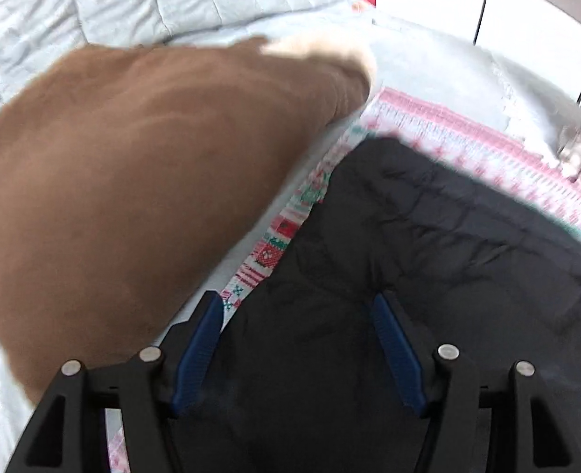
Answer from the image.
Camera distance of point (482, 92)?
about 0.444 meters
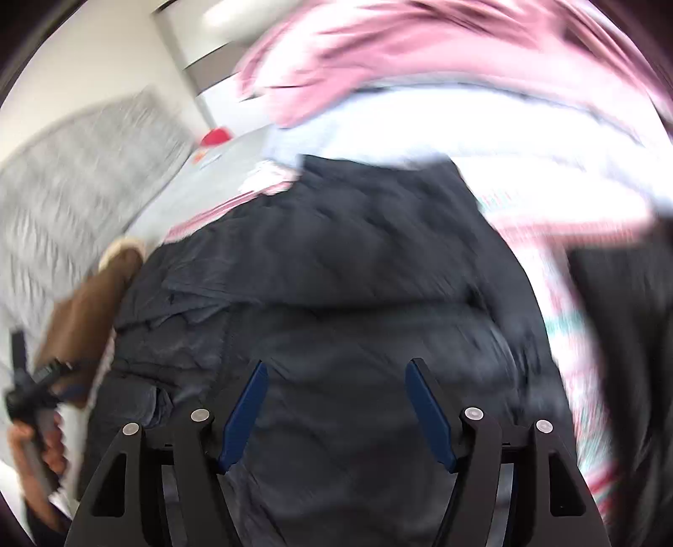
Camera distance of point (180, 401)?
about 0.222 meters
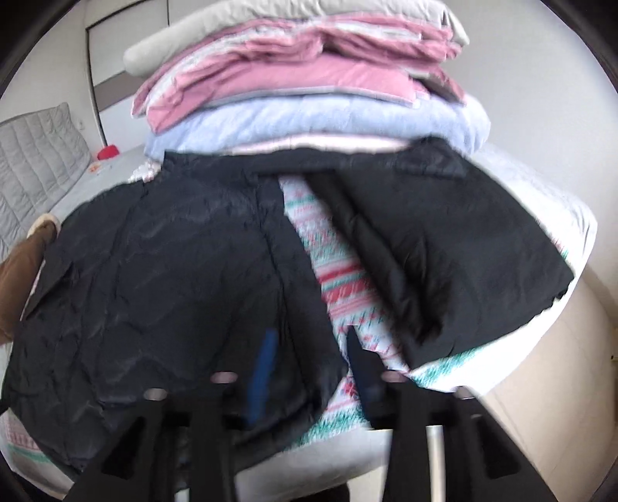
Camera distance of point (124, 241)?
about 0.306 meters
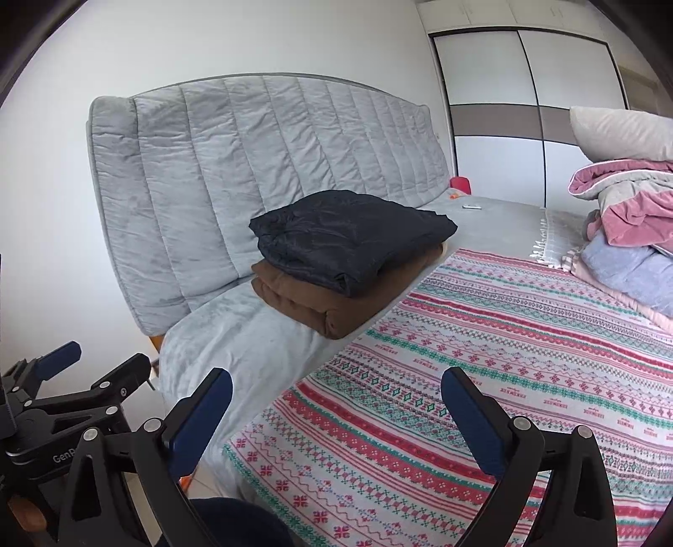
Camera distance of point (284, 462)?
about 0.247 meters
